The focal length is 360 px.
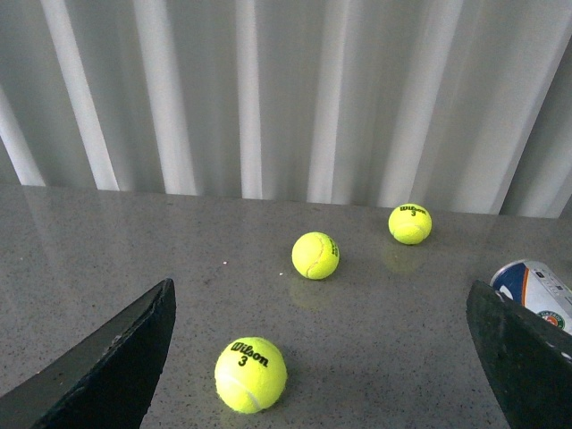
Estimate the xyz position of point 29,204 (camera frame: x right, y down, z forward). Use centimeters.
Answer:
(-47.8, -2.9, 66.0)

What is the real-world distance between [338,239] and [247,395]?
0.347 meters

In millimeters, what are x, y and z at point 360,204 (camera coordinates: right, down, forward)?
(154, -32, 736)

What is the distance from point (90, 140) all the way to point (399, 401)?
655 mm

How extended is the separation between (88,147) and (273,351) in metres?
0.554

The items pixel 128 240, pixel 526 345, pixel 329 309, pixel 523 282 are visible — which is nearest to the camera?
pixel 526 345

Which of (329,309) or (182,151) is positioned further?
(182,151)

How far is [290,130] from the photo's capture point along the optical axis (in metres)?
0.656

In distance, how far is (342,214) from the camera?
68.8 centimetres

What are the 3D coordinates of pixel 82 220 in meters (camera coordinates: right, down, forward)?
(-0.356, 0.001, 0.621)

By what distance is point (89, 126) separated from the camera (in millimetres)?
640

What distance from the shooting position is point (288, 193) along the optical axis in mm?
729

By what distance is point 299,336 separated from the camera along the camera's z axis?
0.427 m

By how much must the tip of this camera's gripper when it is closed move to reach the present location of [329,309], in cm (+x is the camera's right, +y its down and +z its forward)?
(4.8, 9.6, 36.6)

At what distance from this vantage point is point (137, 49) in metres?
0.585

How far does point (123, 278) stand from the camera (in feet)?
1.634

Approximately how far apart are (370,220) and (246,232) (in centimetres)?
23.6

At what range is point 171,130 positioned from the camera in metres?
0.641

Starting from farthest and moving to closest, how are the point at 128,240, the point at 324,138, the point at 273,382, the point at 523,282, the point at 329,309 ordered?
the point at 324,138 → the point at 128,240 → the point at 329,309 → the point at 523,282 → the point at 273,382

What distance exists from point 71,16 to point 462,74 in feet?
2.055

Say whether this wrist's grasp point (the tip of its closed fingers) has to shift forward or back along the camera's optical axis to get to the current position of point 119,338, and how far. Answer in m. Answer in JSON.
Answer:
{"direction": "back", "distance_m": 0.028}

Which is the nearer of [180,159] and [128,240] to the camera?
[128,240]

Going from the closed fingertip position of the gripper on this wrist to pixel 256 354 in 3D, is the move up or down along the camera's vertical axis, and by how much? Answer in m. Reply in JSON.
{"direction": "down", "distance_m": 0.104}

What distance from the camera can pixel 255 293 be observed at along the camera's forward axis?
0.486 m

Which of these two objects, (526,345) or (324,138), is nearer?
(526,345)

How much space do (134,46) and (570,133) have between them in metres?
0.768

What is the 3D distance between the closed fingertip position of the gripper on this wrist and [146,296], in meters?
0.046
